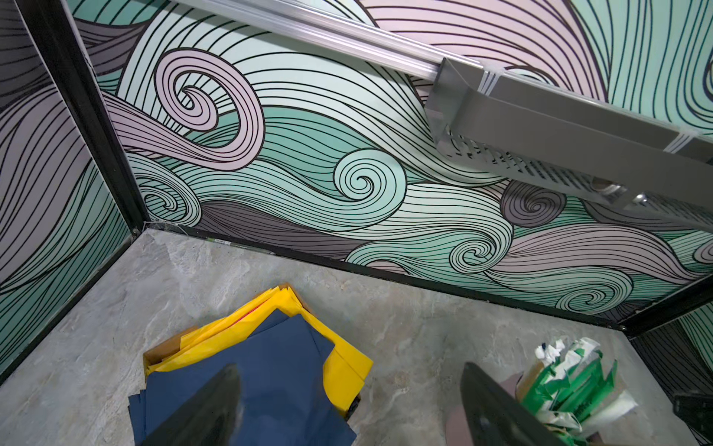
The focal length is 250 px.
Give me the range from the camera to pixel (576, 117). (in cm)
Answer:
about 32.0 centimetres
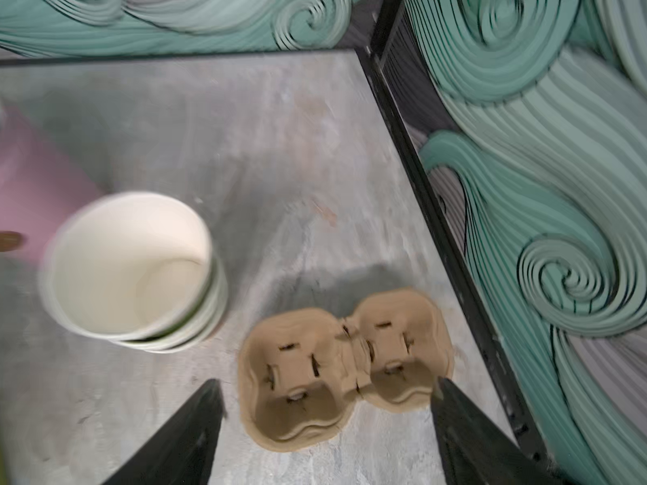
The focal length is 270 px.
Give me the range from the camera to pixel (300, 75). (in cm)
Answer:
about 47.8 centimetres
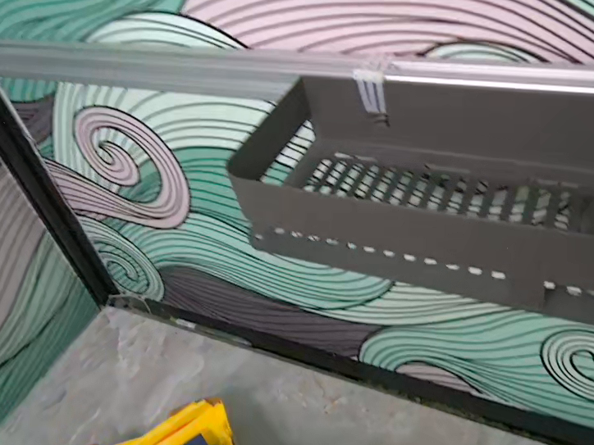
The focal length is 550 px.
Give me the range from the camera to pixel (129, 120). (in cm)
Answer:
about 65.7 centimetres
